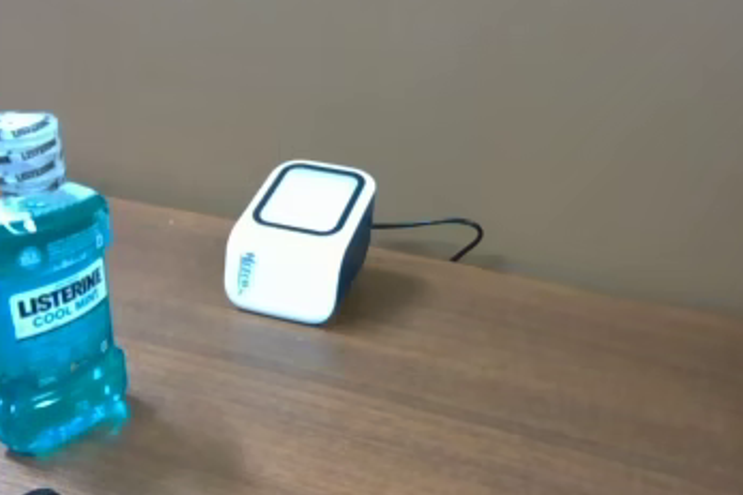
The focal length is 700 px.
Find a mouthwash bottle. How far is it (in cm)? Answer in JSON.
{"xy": [35, 236], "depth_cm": 32.4}
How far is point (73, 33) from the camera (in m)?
0.685
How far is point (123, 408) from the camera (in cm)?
39.8
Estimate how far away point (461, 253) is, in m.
0.670
